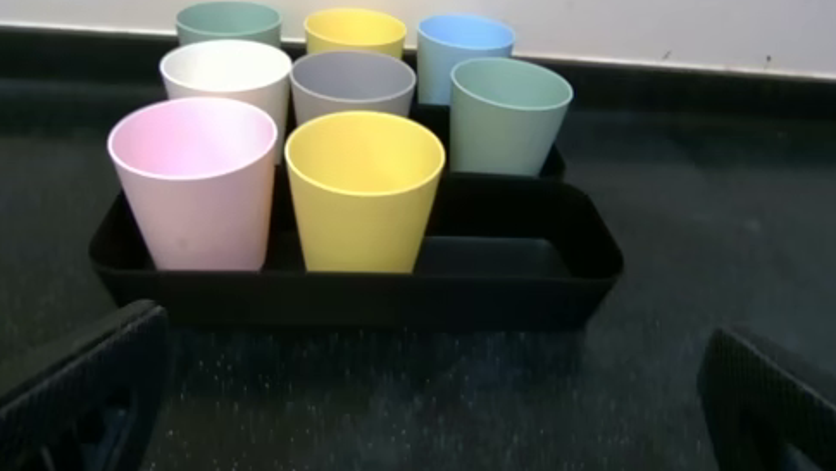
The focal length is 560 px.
Imagine someone sliding the pink cup seen at (x=190, y=145) over to the yellow cup seen at (x=362, y=156). Right or left, in the image? -> right
To get to the tray seen at (x=519, y=254) in this view, which way must the yellow cup seen at (x=362, y=156) slide, left or right? -> right
Is the pink cup seen at (x=190, y=145) too wide to fit in the gripper, which opens to 3 centimetres? Write 1 for yes and 0 for no. -> 1
Looking at the gripper camera image, is the yellow cup seen at (x=362, y=156) narrower than 2.7 centimetres? Write 1 for yes and 0 for no. -> 0
